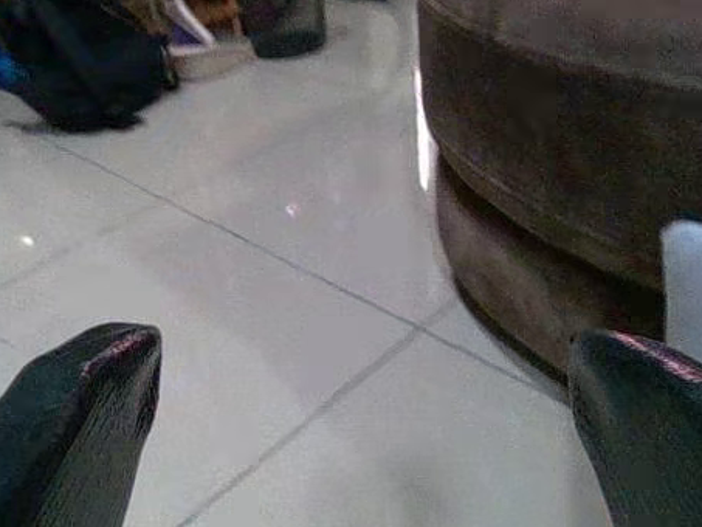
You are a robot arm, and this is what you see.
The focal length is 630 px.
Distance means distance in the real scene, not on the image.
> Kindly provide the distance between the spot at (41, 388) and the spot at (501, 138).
approximately 50.4 centimeters
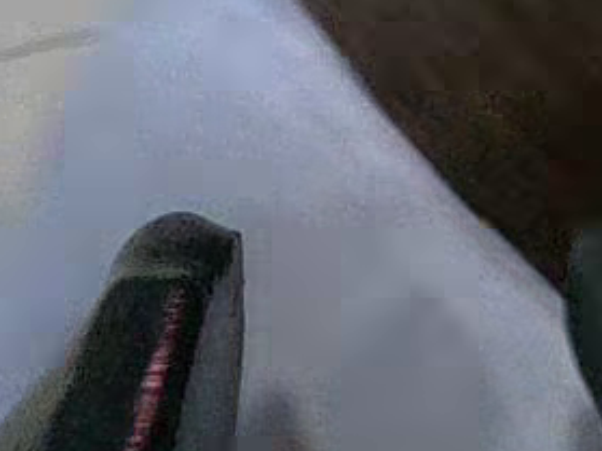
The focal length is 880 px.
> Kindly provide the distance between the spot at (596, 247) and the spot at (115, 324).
approximately 5.9 centimeters
